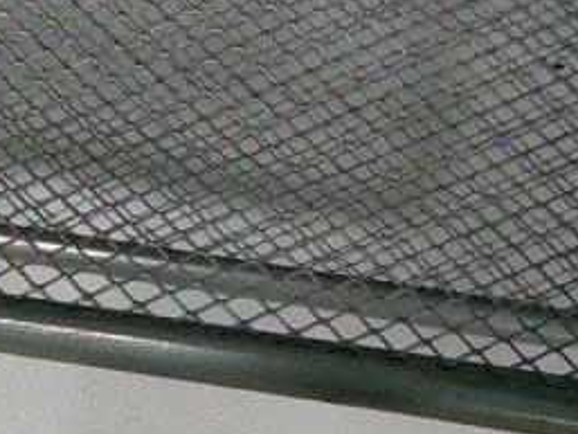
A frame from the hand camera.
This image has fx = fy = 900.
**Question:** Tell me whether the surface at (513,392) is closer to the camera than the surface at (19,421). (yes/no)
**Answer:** Yes

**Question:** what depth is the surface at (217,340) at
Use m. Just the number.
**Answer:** 0.116

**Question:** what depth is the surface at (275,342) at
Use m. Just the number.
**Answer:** 0.117

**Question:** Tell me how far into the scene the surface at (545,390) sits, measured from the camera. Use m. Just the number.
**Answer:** 0.116

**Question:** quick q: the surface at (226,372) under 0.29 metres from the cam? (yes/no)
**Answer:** Yes

